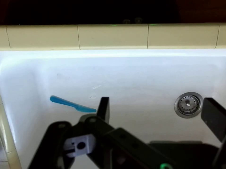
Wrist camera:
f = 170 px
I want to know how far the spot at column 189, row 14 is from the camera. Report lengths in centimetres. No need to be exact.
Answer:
52 centimetres
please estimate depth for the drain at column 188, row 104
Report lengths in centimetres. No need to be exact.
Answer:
67 centimetres
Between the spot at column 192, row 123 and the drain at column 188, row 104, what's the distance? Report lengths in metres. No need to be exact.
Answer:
0.09 metres
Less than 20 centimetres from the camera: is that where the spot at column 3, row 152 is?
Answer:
nope
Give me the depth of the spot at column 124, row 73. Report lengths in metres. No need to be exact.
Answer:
0.61 metres
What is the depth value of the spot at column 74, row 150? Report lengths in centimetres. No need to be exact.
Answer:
12 centimetres
